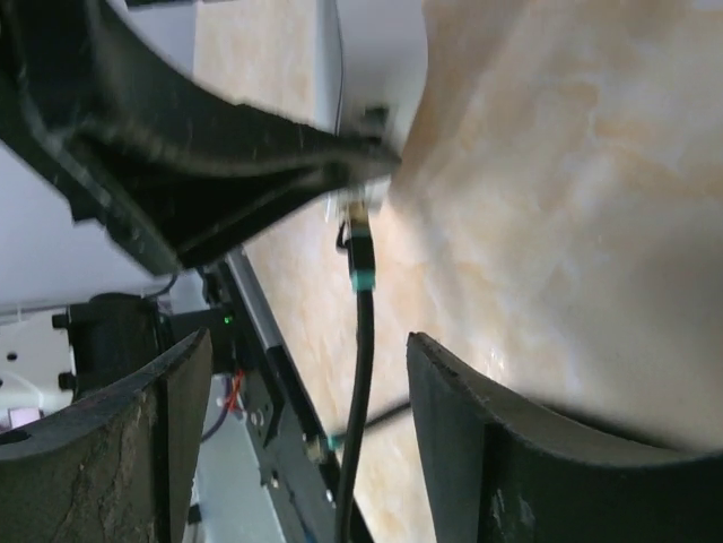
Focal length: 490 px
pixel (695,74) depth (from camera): 11.6 cm
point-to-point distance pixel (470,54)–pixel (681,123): 7.6 cm
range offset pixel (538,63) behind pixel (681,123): 3.1 cm
